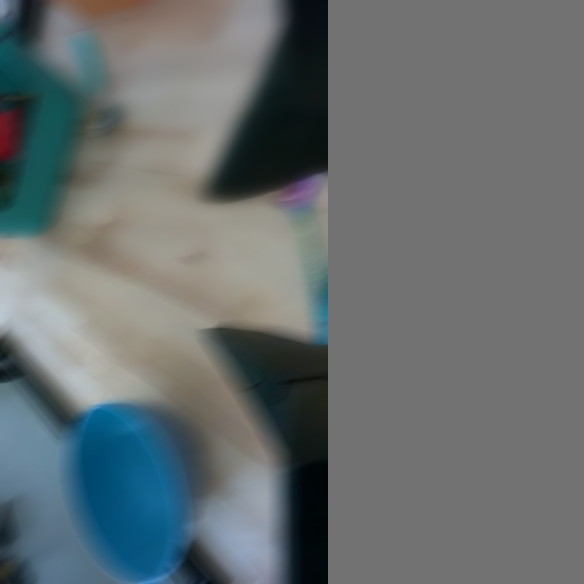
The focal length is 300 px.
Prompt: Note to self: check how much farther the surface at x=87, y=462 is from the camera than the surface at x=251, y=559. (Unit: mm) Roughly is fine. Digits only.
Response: 59

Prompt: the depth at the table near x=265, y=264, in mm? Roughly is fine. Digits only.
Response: 256

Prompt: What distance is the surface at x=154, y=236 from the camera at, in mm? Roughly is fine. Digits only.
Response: 339

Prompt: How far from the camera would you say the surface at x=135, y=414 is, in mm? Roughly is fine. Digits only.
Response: 257

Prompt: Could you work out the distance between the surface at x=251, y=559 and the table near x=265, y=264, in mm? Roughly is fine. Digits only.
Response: 261

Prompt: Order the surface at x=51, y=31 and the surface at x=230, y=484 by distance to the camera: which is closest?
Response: surface at x=230, y=484

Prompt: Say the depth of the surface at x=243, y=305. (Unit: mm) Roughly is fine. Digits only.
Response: 268

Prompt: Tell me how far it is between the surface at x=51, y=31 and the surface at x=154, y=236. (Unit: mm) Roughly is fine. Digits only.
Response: 444

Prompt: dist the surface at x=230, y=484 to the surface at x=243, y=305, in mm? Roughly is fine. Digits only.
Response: 168

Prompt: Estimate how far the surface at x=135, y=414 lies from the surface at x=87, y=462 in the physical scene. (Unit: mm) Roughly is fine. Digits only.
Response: 114

